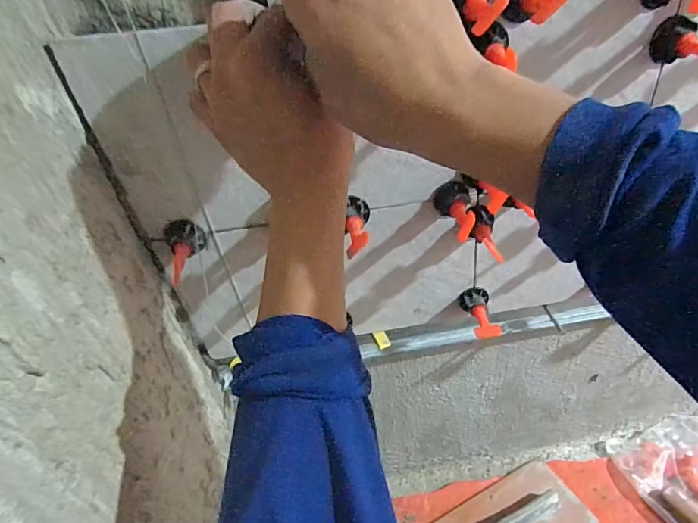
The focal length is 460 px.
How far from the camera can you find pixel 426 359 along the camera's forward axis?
0.57m

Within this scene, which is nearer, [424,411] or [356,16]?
[356,16]

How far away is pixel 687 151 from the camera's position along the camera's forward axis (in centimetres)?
17.2

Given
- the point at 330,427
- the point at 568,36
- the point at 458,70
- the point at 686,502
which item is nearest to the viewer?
the point at 458,70

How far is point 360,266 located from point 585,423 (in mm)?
519

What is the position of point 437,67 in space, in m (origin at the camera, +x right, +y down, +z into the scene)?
(0.041, -0.084, 0.211)

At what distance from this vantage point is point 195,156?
37.8 centimetres

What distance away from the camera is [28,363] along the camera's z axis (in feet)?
0.80

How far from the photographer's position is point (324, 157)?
0.27m

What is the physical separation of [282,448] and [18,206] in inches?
7.37

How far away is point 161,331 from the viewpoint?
40.3 cm

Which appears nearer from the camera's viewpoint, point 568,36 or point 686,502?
point 568,36

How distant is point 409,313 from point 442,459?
366 millimetres

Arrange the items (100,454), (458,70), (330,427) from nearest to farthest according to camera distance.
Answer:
(458,70), (330,427), (100,454)

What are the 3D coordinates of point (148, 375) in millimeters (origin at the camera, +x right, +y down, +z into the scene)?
(-149, 89, 365)

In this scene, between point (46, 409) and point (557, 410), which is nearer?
point (46, 409)

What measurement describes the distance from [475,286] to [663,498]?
0.50 m

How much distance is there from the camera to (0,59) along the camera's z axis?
0.29 metres

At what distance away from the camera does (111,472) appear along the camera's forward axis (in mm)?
292

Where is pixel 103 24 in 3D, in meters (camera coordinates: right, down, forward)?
(-0.157, -0.152, 0.347)

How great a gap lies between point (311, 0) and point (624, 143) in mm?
146

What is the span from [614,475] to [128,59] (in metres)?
0.81

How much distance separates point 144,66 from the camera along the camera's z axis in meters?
0.34
